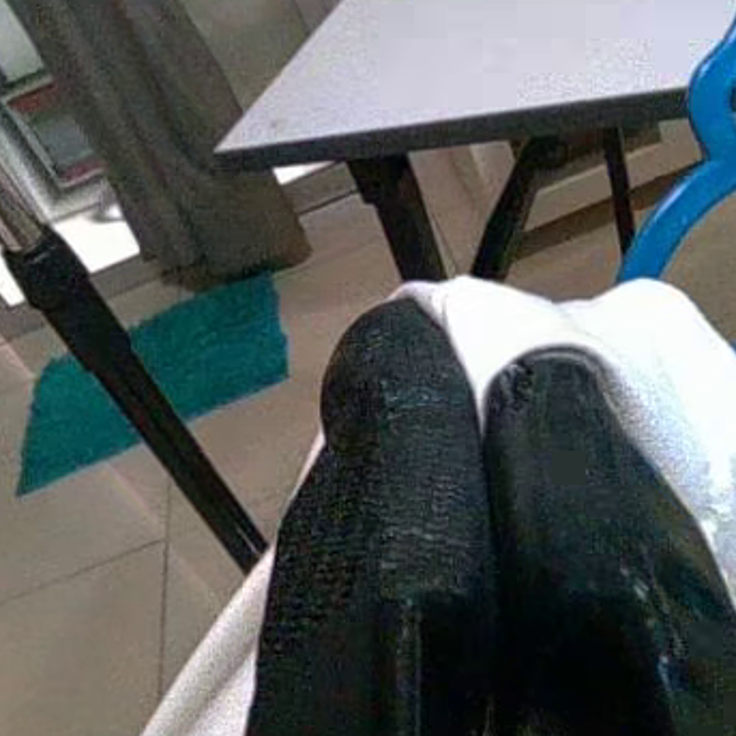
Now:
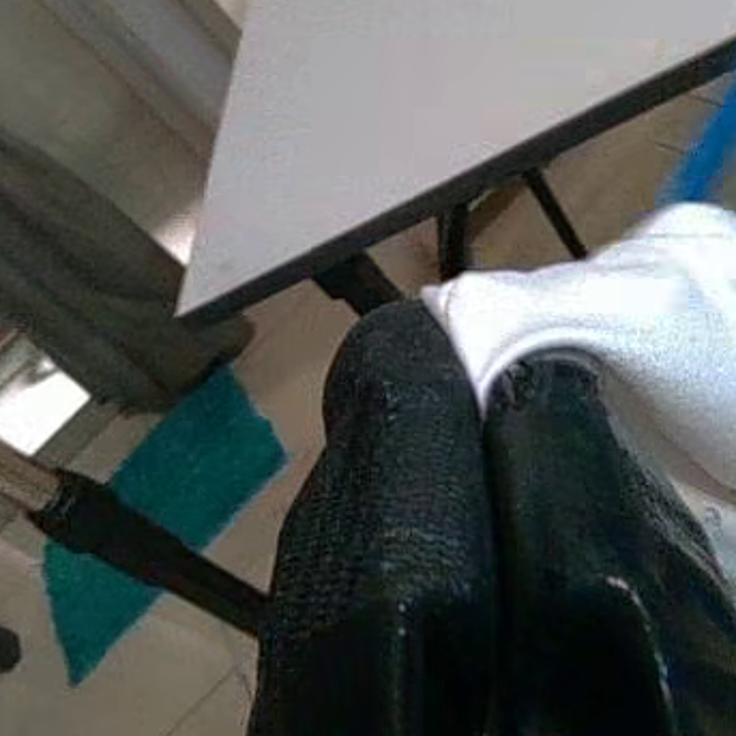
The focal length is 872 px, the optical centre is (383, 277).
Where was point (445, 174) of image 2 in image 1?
[504, 104]
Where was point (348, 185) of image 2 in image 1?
[416, 89]
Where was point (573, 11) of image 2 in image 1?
[691, 2]
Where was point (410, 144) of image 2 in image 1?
[487, 72]
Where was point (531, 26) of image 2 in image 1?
[646, 4]
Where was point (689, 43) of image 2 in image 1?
out of view
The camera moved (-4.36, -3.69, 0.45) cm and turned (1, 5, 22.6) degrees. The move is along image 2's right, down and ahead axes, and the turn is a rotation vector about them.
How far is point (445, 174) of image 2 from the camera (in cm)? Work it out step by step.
Same point in image 1: (504, 104)
Lens distortion: small
Without the rotation = (504, 104) rotated by (-1, -5, -22.6) degrees = (357, 102)
Parallax in x = 357 - 445 = -88 px
Pixels from centre = 357 - 383 = -26 px
Depth = (focal length * move right - pixels from centre * move ahead) / parallax = (872 * (-4.36) - (-26) * 0.45) / (-88) = (-3801.92 - (-11.7)) / (-88) = -3790.22 / (-88) = 43.1 cm
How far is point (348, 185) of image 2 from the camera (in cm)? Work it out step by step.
Same point in image 1: (416, 89)
Lens distortion: small
Without the rotation = (416, 89) rotated by (-1, -5, -22.6) degrees = (270, 120)
Parallax in x = 270 - 348 = -78 px
Pixels from centre = 270 - 383 = -113 px
Depth = (focal length * move right - pixels from centre * move ahead) / parallax = (872 * (-4.36) - (-113) * 0.45) / (-78) = (-3801.92 - (-50.85)) / (-78) = -3751.07 / (-78) = 48.1 cm
